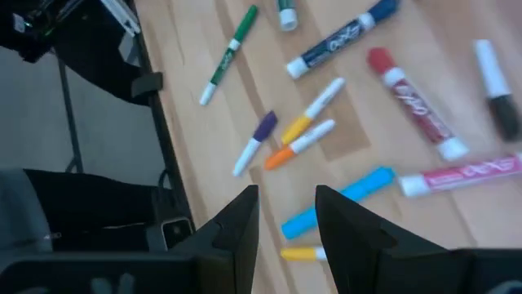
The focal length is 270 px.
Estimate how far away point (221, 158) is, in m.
0.328
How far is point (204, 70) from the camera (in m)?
0.348
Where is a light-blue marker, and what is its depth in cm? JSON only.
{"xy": [378, 180], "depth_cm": 23.9}
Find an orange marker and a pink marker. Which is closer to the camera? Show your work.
Orange marker: at (318, 131), depth ≈ 27.3 cm
Pink marker: at (444, 179), depth ≈ 21.8 cm
Comparison: 21.8 < 27.3
Answer: pink marker
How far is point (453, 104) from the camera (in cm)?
23.2
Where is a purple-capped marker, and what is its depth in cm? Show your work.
Location: (267, 125)
Opposite edges: (234, 174), (274, 114)
Size in pixels = √((274 - 234)² + (174 - 114)²) = 72 px
Actual size ≈ 8.5 cm
Distance from the camera = focal length · actual size / size in pixels = 270 · 8.5 / 72 = 31.9 cm
